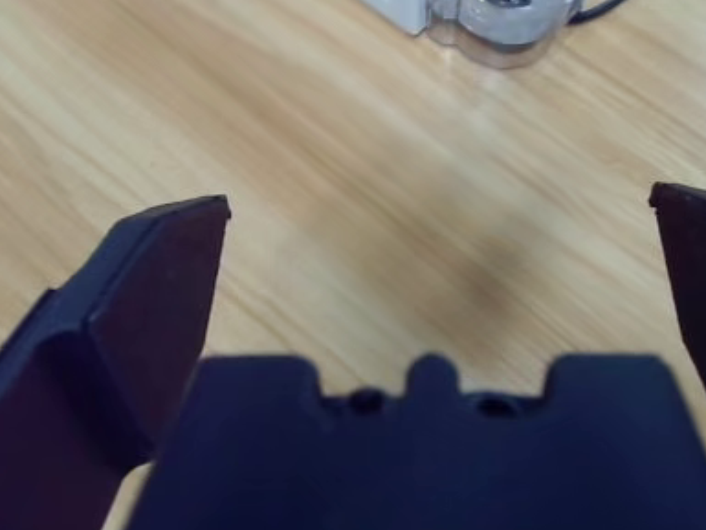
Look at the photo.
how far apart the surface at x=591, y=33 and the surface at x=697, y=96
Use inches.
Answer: 2.8 in
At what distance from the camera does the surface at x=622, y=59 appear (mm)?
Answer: 297 mm
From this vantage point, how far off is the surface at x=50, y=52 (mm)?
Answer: 341 mm
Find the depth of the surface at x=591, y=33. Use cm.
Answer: 30.3 cm
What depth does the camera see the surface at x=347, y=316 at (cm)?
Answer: 28.6 cm
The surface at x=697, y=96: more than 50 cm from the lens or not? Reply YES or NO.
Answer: NO
